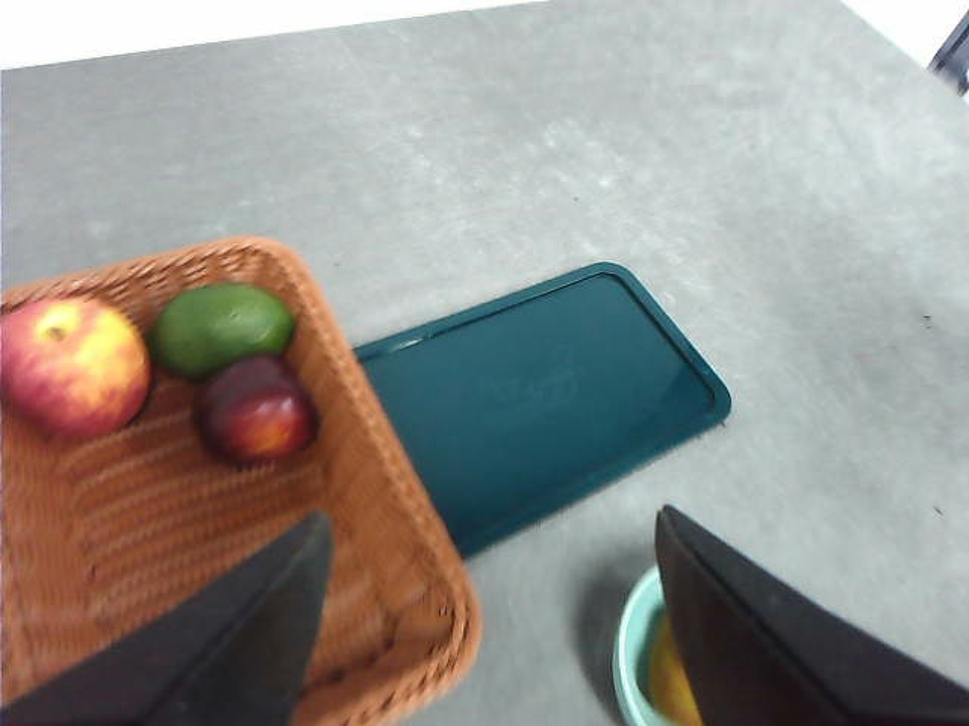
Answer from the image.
Which way and how far, on each of its three axes, should the hand travel to reach the teal-green bowl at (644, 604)?
Answer: right 84 millimetres, then down 197 millimetres, then forward 217 millimetres
The wicker basket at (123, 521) is to the right of the end effector, true?
Answer: no
What's the remaining forward stroke to the wicker basket?
Answer: roughly 216 millimetres
